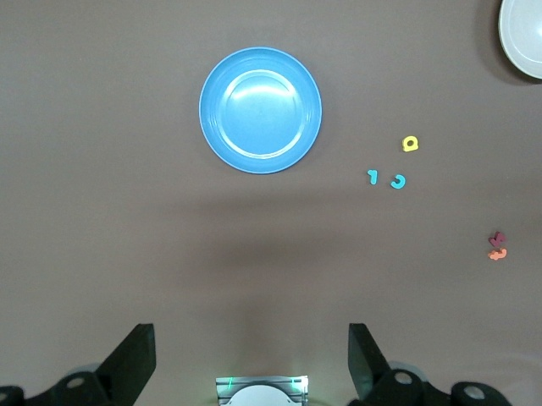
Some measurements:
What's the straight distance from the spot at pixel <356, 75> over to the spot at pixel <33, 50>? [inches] 20.7
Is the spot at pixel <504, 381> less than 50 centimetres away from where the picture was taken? no
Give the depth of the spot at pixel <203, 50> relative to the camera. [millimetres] 526
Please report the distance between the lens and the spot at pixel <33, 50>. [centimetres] 52.5
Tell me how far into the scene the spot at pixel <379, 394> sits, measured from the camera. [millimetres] 97
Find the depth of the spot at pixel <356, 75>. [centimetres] 53.7
